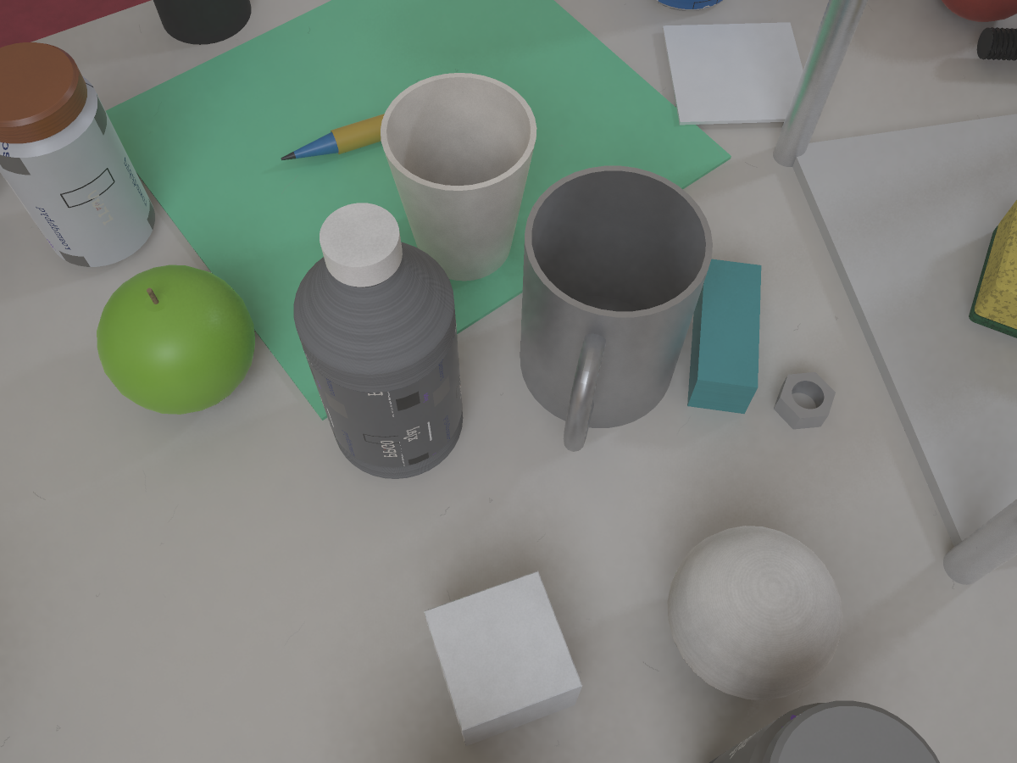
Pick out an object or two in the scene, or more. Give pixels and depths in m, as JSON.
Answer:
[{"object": "tile", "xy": [732, 71], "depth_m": 0.614}, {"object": "mug", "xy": [612, 266], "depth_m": 0.507}]

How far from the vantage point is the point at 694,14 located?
0.65m

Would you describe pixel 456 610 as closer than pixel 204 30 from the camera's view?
Yes

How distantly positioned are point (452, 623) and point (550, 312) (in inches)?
5.55

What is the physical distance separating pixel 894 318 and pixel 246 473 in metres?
0.36

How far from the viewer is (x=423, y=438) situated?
44.9 centimetres

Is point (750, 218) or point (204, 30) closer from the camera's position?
point (750, 218)

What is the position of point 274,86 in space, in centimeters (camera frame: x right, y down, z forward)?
(-15.0, -18.8, 60.8)

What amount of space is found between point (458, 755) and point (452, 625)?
6.5 cm

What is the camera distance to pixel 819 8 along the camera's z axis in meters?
0.65

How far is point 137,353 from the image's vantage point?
17.53 inches

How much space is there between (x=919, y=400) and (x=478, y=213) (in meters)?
0.25

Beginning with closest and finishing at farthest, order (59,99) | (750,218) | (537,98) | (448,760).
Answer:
(448,760), (59,99), (750,218), (537,98)

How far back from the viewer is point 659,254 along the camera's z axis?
1.571ft

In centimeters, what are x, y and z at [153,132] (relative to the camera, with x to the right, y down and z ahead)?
(-21.9, -15.4, 58.9)

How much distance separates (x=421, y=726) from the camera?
42.7 centimetres

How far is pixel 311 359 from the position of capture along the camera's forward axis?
0.40 m

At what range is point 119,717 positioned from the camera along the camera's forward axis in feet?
1.40
